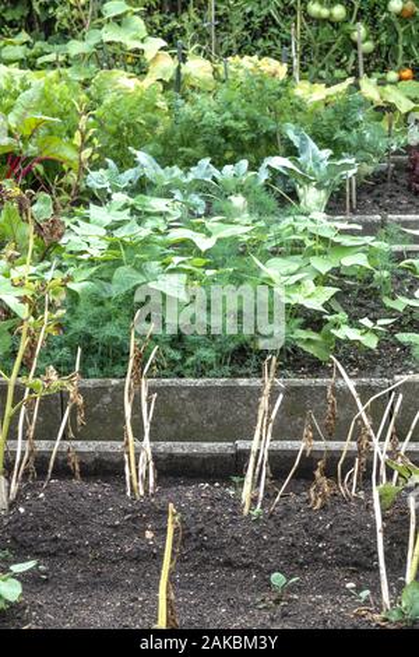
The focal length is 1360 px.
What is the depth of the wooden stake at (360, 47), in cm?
770.7
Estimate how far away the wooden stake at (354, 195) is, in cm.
660.9
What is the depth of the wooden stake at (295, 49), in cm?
781.6
